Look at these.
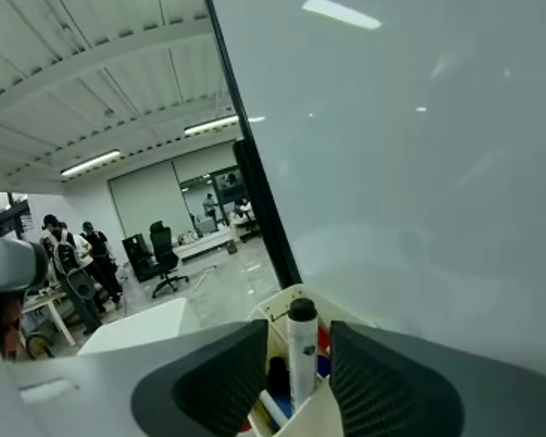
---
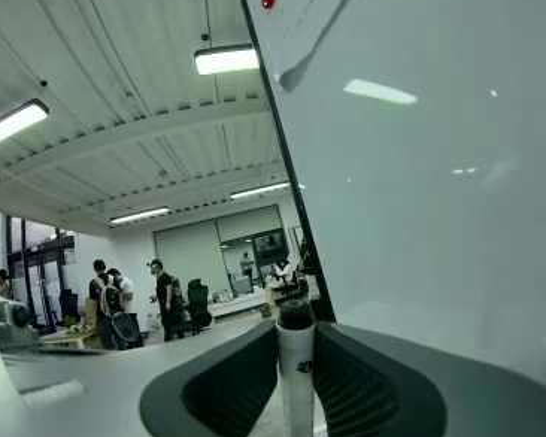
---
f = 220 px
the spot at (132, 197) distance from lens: 3.64 m.
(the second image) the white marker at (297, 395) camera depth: 0.10 m.
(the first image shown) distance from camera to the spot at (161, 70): 2.32 m.
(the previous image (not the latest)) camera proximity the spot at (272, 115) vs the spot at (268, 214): The spot at (272, 115).
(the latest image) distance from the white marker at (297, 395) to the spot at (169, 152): 3.23 m.
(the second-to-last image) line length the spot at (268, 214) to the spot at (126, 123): 4.01 m.
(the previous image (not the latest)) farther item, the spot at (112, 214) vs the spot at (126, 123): The spot at (112, 214).
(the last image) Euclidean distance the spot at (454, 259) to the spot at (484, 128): 0.07 m.
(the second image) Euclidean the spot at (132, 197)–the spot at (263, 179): 2.30 m.
